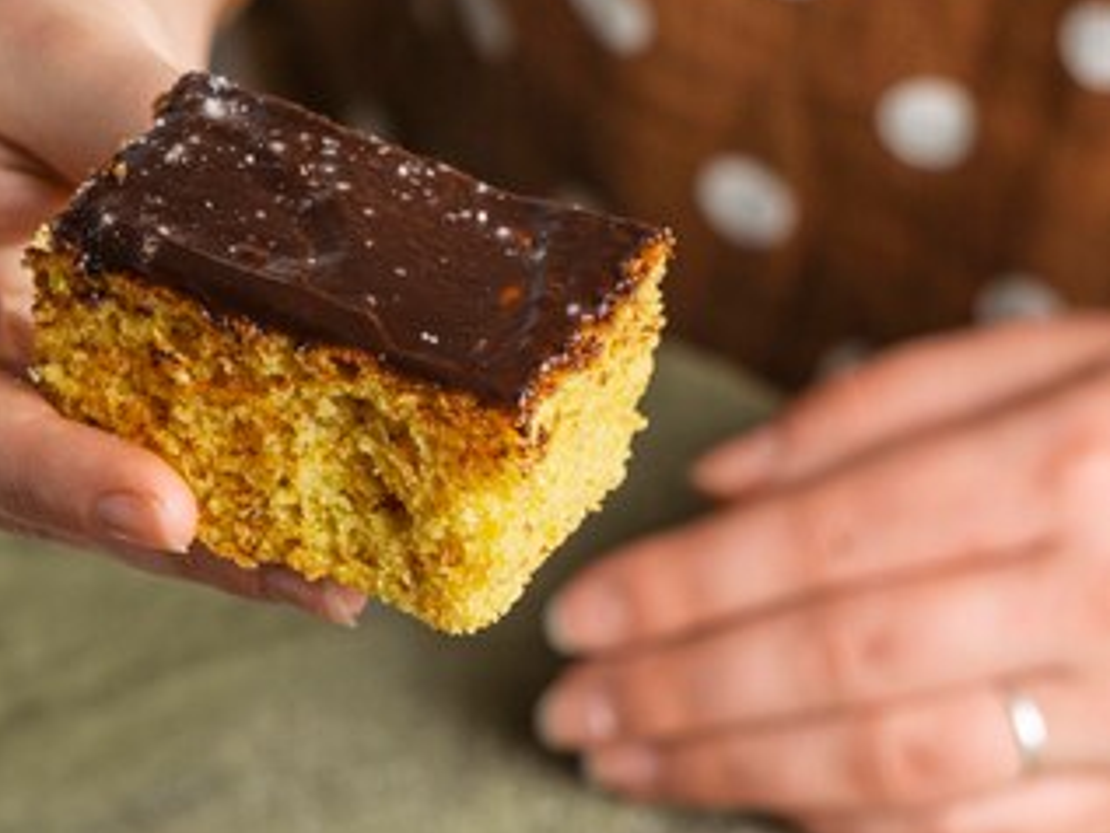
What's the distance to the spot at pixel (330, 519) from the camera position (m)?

roughly 0.608 m

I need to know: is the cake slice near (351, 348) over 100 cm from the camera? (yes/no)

no

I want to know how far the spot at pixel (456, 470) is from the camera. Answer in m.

roughly 0.578 m

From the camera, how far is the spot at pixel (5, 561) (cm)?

roughly 83.6 cm

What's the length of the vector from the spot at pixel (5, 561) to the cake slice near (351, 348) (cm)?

roughly 27.1 cm

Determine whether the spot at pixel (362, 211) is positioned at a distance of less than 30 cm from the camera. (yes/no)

no

